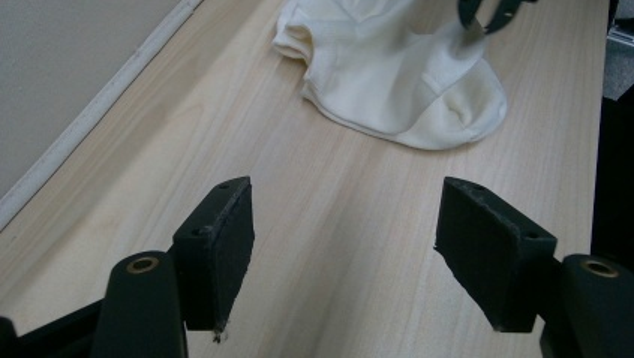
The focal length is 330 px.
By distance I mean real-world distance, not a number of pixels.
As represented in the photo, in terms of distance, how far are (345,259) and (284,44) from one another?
143 mm

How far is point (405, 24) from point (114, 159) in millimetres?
210

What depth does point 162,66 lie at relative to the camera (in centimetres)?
20.8

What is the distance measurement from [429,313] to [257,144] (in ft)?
0.422

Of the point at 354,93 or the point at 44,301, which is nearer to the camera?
the point at 44,301

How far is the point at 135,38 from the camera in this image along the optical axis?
0.196 meters

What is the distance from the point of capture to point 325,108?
201 millimetres

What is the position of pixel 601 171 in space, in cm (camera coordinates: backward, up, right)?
(-28.3, 0.7, 25.1)

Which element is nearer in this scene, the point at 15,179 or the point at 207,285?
the point at 207,285

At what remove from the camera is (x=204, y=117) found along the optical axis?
19.6 centimetres

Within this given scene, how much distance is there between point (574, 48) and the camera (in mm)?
231

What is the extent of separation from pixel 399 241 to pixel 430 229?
0.019 metres

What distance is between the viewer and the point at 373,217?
0.580 feet

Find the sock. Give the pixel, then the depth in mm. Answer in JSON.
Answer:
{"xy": [390, 81], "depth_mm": 212}

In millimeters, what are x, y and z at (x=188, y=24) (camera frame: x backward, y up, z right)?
(-222, 106, -89)

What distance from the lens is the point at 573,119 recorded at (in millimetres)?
208

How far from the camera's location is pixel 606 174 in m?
0.282

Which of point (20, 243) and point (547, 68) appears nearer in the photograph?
point (20, 243)
